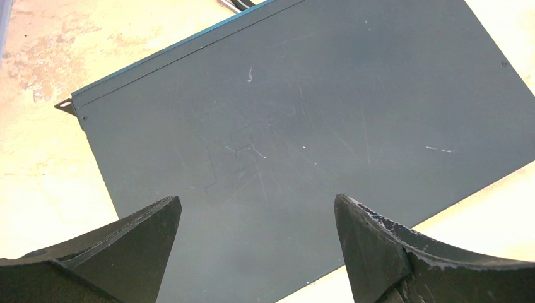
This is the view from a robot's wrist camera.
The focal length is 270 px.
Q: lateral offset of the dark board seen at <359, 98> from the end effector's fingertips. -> 101 millimeters right or so.
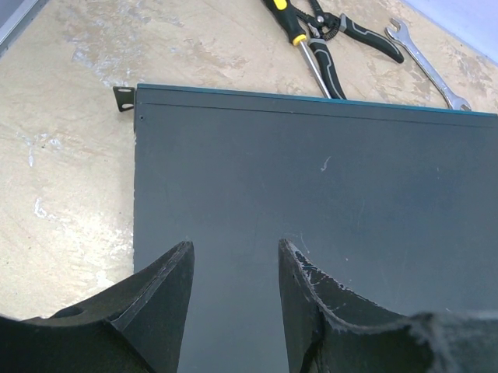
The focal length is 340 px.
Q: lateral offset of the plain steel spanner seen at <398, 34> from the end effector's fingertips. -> 209 millimeters right or so.
